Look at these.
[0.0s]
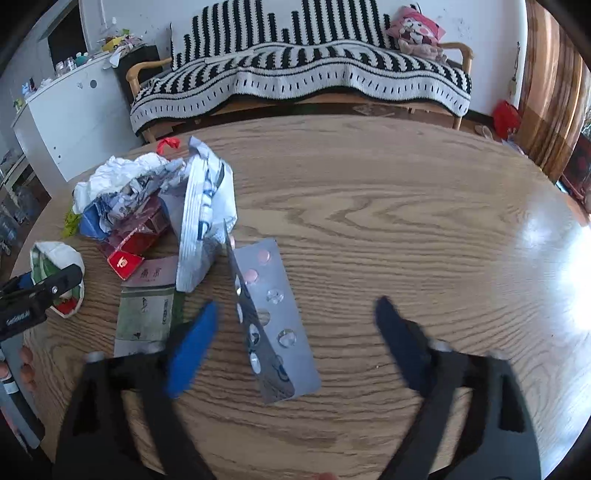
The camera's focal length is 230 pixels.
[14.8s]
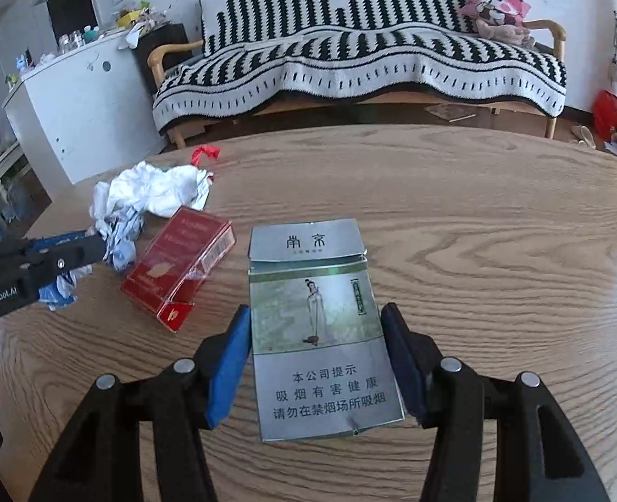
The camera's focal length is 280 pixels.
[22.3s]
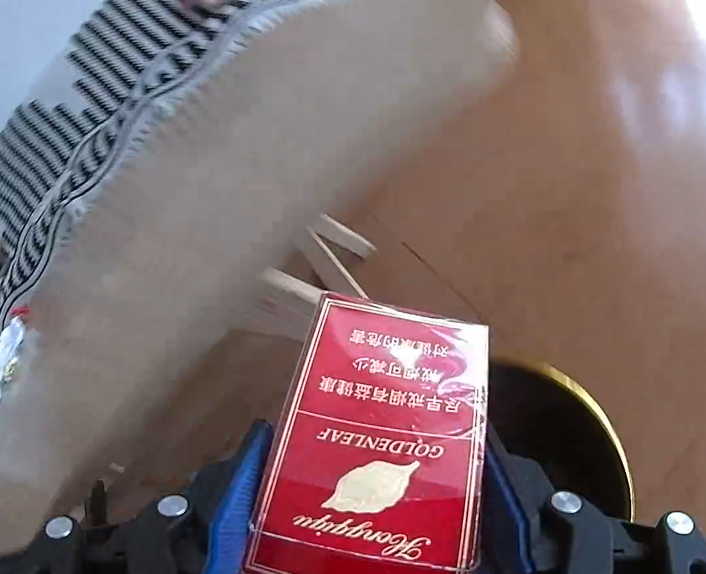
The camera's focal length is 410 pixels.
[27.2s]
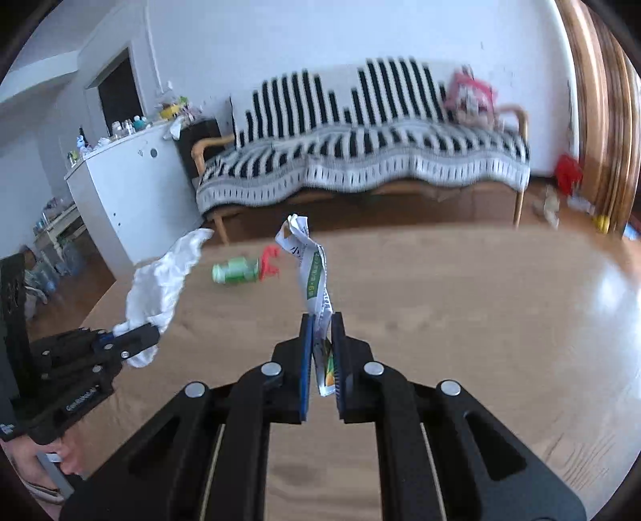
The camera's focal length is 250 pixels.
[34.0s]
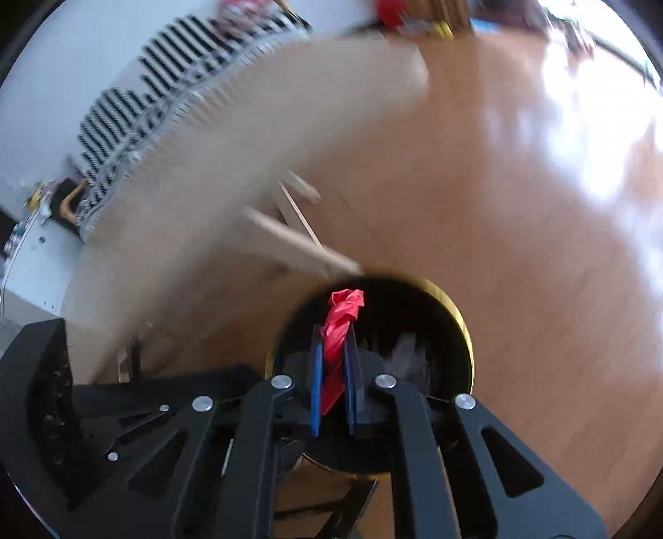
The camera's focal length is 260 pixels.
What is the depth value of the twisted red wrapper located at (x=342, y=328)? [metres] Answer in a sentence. Relative to the camera, the twisted red wrapper located at (x=342, y=328) sits at a depth of 0.113m.
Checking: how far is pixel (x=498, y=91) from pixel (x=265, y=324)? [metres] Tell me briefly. Straight-line distance, pixel (x=498, y=91) to pixel (x=265, y=324): 1.229m.
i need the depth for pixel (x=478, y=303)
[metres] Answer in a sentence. From the lens, pixel (x=478, y=303) is about 0.478m away.
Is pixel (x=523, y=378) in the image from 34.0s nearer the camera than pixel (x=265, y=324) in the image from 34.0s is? yes
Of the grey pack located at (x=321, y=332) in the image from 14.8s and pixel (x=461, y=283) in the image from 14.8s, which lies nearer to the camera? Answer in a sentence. Weighing the grey pack located at (x=321, y=332) in the image from 14.8s against pixel (x=461, y=283) in the image from 14.8s for camera distance, the nearer is the grey pack located at (x=321, y=332) in the image from 14.8s.
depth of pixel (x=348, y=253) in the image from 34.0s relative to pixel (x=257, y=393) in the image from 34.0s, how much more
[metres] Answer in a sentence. Along the viewing axis, pixel (x=348, y=253) in the image from 34.0s lies beyond pixel (x=257, y=393) in the image from 34.0s by 0.585m.
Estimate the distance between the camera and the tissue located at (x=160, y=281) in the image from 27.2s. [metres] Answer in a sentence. The estimated depth of the tissue located at (x=160, y=281) in the image from 27.2s from the camera is 0.151m.
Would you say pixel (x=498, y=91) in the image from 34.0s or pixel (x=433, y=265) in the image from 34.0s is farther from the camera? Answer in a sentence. Between pixel (x=498, y=91) in the image from 34.0s and pixel (x=433, y=265) in the image from 34.0s, the one lying at greater depth is pixel (x=498, y=91) in the image from 34.0s.
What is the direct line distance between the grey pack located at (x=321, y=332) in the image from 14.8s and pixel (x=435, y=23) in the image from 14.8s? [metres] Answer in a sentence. The grey pack located at (x=321, y=332) in the image from 14.8s and pixel (x=435, y=23) in the image from 14.8s sit about 1.469m from each other.
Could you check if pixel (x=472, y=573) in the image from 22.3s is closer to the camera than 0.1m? yes
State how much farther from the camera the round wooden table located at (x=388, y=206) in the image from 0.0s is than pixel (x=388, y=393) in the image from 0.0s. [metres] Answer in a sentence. The front-to-back separation from pixel (x=388, y=393) in the image from 0.0s back to the round wooden table located at (x=388, y=206) in the image from 0.0s is 0.085m.
